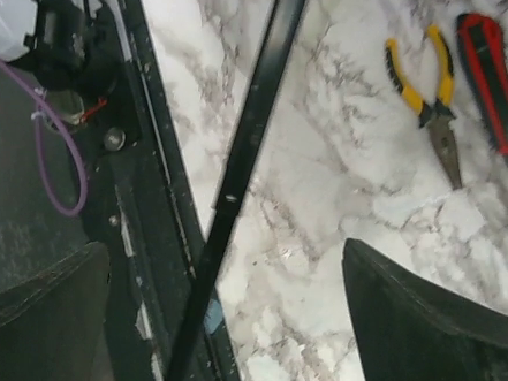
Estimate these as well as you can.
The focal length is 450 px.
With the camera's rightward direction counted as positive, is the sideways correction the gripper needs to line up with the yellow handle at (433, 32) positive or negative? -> positive
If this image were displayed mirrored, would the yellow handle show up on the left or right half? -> left
